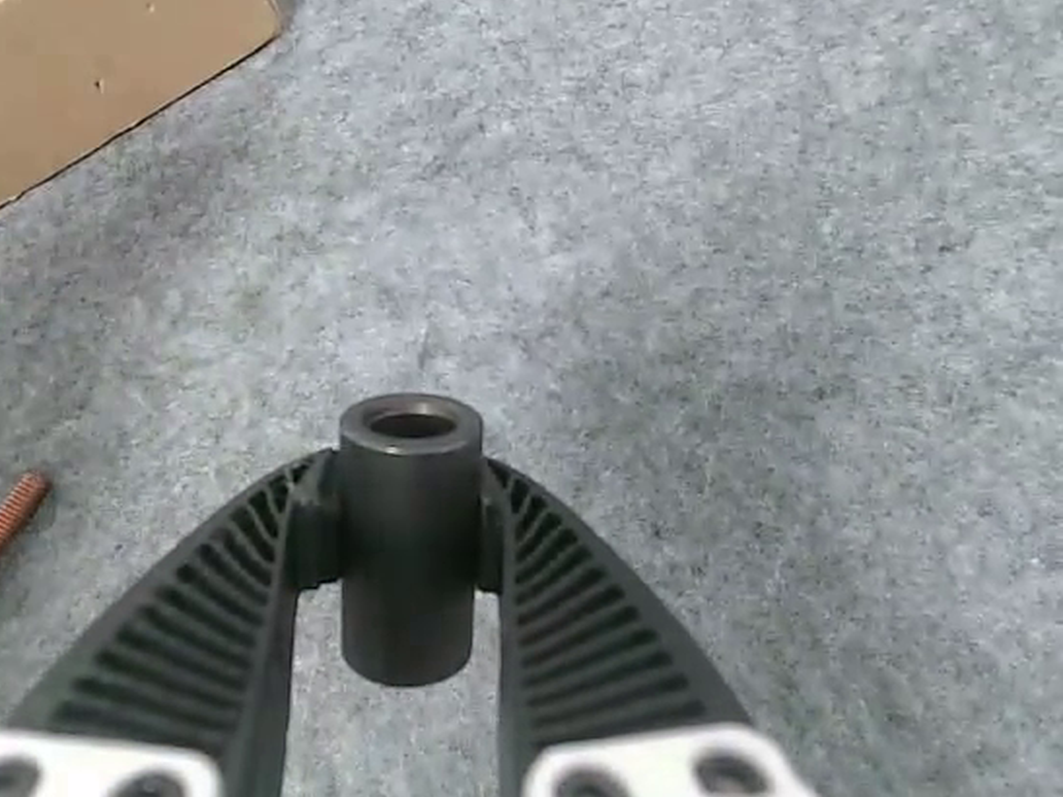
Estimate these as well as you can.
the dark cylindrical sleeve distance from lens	0.120 m.
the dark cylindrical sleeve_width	0.019 m.
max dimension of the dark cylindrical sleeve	0.043 m.
